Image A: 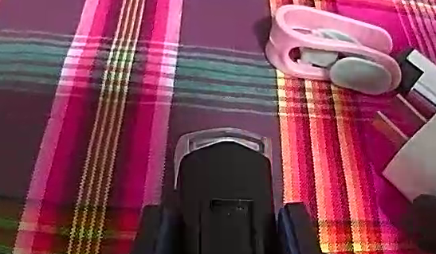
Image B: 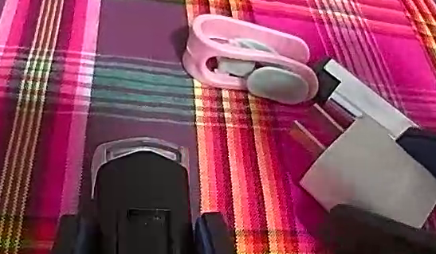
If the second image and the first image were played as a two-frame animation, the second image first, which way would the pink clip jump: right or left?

right

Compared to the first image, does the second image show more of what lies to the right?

yes

